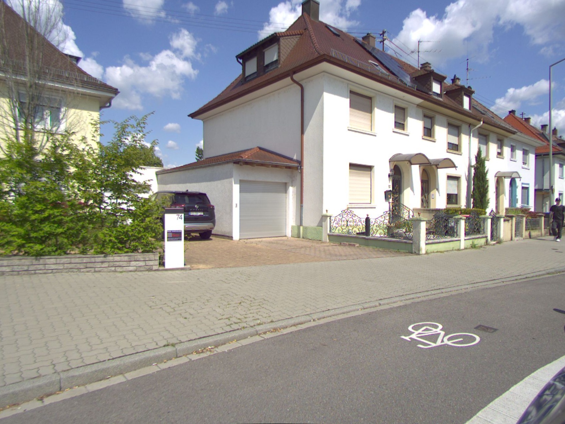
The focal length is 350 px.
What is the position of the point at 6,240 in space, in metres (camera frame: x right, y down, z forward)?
(-4.90, 0.48, 6.17)

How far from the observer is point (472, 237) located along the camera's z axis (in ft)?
38.4

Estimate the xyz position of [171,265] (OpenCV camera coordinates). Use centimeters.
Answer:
(-222, 101, 696)

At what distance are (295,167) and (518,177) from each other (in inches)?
821

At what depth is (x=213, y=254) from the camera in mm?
9124

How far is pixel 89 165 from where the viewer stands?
22.3 feet

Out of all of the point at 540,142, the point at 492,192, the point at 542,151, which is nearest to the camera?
the point at 492,192

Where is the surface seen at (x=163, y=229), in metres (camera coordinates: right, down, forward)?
(-2.41, 0.33, 7.07)

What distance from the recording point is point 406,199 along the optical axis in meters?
16.6

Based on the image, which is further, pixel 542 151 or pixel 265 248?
pixel 542 151

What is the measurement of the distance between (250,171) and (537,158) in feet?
90.0

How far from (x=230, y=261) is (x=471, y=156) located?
18178 millimetres

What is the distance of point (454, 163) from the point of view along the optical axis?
17719 mm

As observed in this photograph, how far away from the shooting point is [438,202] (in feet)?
60.4

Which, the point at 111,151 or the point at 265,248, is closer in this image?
the point at 111,151

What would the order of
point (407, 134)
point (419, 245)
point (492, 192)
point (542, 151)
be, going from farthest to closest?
point (542, 151)
point (492, 192)
point (407, 134)
point (419, 245)

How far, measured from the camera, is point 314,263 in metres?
8.10

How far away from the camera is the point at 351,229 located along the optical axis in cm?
1375

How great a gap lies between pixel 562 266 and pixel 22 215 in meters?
11.9

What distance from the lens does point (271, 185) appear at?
13765mm

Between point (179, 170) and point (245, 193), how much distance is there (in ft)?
15.0

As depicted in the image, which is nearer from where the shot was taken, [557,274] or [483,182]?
[557,274]

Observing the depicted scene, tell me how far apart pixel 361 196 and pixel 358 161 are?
1449mm
